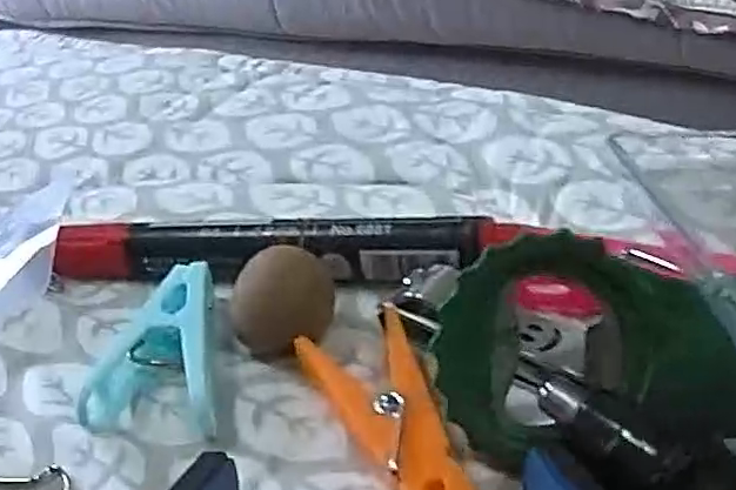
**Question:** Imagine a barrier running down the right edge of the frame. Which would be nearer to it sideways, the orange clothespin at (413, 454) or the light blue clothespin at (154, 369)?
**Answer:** the orange clothespin

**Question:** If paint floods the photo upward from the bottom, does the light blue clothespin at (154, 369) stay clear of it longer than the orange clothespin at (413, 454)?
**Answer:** yes

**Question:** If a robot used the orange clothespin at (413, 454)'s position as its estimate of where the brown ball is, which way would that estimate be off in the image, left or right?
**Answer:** right

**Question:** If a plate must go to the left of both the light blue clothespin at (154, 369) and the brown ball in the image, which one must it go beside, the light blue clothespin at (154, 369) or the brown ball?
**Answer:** the light blue clothespin

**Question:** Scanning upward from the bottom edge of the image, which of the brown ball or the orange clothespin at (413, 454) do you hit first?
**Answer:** the orange clothespin

